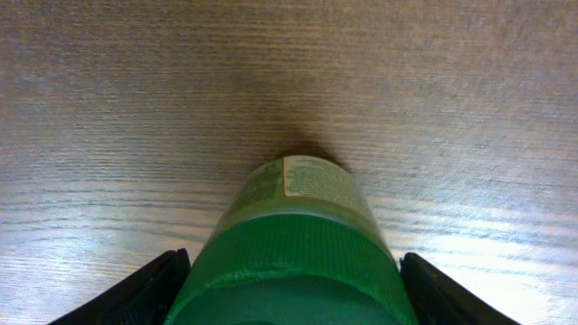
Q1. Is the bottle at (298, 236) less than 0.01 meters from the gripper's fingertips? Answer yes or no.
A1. no

